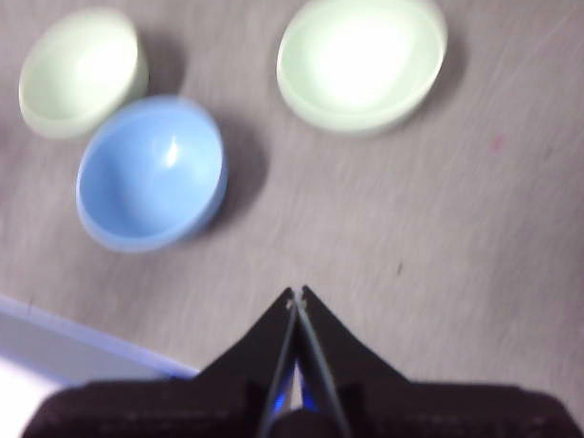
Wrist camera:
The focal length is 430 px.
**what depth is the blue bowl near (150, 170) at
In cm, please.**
42.5 cm

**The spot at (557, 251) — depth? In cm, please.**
31.8 cm

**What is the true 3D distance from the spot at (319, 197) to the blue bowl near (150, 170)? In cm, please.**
17.2 cm

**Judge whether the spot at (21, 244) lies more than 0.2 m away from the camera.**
yes

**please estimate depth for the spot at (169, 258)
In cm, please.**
40.2 cm

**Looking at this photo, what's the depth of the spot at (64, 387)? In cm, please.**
38.8 cm

